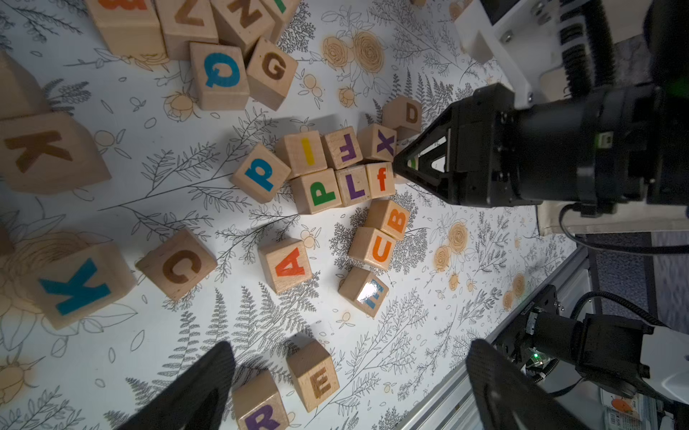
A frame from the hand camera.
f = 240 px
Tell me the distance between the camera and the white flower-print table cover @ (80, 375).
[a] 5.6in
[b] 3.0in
a
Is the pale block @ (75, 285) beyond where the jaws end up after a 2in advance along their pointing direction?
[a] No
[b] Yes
a
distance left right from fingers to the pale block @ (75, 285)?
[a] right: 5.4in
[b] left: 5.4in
b
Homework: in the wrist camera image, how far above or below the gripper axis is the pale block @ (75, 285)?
up: 0.1in
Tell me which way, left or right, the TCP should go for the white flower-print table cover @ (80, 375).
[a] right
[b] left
b
